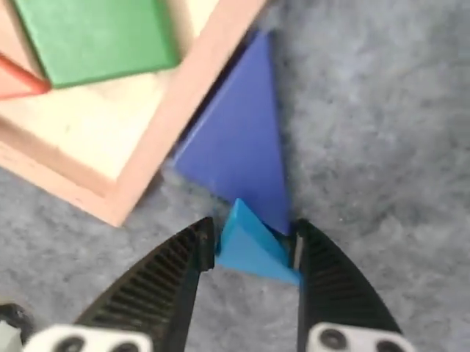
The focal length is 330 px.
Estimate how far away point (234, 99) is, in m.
0.10
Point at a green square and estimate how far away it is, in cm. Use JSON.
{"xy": [85, 40], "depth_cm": 9.1}
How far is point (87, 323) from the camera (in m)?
0.08
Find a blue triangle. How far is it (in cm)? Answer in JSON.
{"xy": [229, 154], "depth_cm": 10.9}
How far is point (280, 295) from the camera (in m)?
0.14
